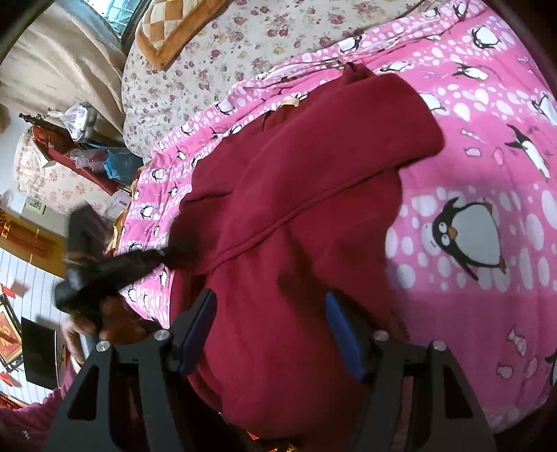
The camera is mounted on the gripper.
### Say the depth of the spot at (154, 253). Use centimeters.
21.5 cm

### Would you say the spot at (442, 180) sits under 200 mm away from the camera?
Yep

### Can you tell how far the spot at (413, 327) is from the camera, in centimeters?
9.9 cm

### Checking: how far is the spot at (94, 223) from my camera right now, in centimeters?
21.2 cm

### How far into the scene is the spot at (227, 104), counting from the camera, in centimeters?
41.6 cm

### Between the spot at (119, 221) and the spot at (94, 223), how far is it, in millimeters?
626 mm

